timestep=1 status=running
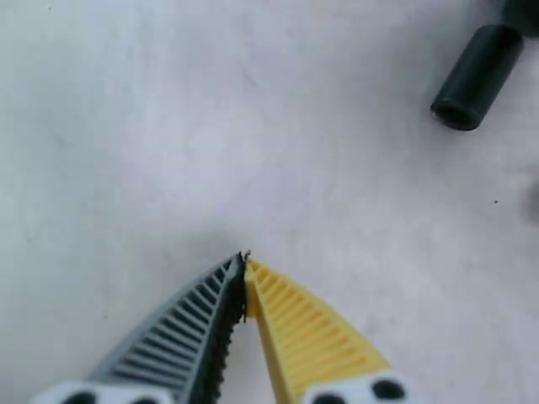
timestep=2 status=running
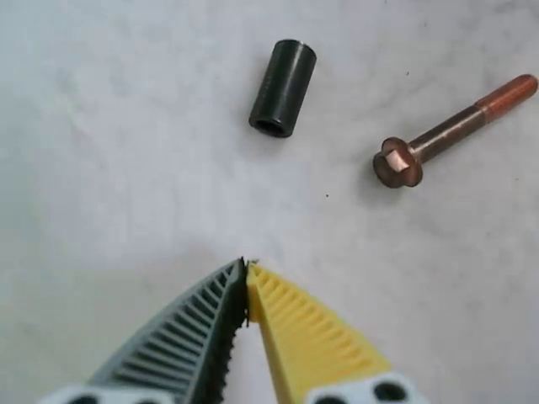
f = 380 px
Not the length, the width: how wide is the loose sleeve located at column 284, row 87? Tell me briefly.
About 1.7 centimetres across.
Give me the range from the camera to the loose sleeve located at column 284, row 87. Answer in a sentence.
I'd say 14.3 centimetres.
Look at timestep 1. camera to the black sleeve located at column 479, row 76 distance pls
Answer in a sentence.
It's 13.0 centimetres away.
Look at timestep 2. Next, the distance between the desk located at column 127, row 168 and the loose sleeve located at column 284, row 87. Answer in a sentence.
They're about 6.9 centimetres apart.
